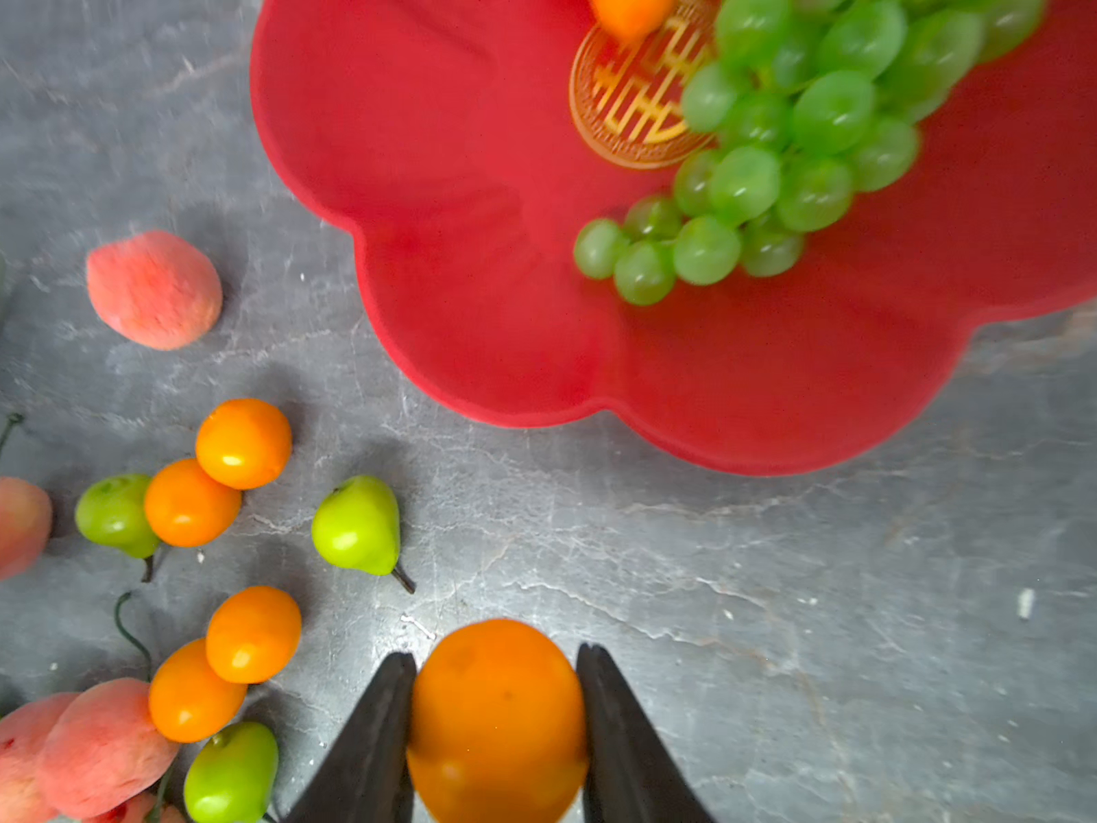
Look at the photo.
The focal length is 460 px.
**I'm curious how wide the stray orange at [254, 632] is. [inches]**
1.3

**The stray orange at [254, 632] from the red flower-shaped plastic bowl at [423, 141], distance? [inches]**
7.0

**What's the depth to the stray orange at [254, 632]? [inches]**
6.6

